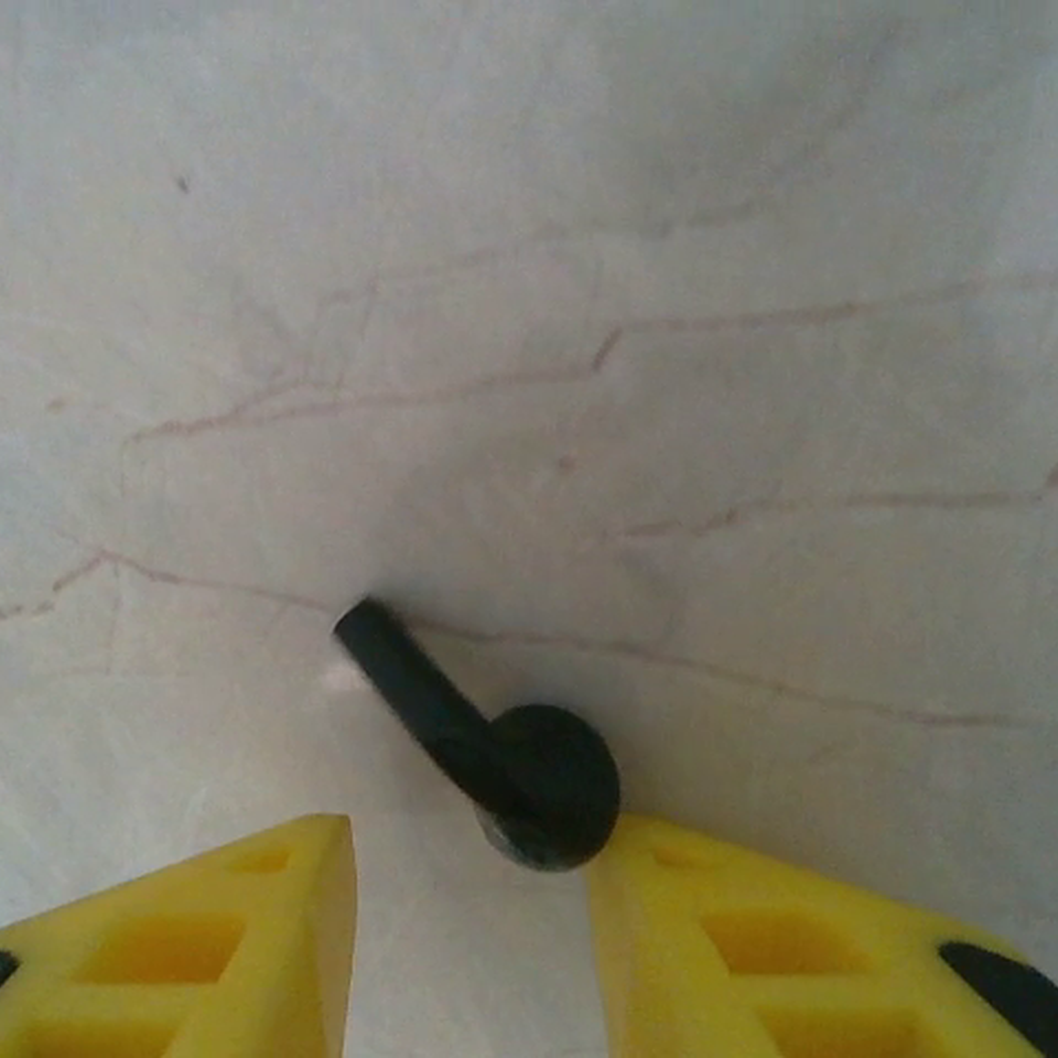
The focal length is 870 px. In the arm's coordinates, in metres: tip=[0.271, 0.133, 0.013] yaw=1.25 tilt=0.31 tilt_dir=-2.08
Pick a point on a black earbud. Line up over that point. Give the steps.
Black earbud: at (538, 772)
Where the gripper would land: (482, 830)
Gap right in the picture ≈ 0.009 m
Gap up in the picture ≈ 0.020 m
Picture right, in the arm's axes = (cos(yaw), sin(yaw)) = (cos(1.25), sin(1.25)) = (0.315, 0.949)
Picture up, in the arm's axes = (-sin(yaw), cos(yaw)) = (-0.949, 0.315)
Move = gap right × picture right + gap up × picture up = 0.009 × (0.315, 0.949) + 0.020 × (-0.949, 0.315) = (-0.016, 0.015) m
Goal = tip + move = (0.271, 0.133) + (-0.016, 0.015) = (0.255, 0.148) m
Distance to move = √((-0.016)² + 0.015²) = 0.022 m
Lined up before the move (within 0.02 m)? 0.022 ≥ 0.02, so no
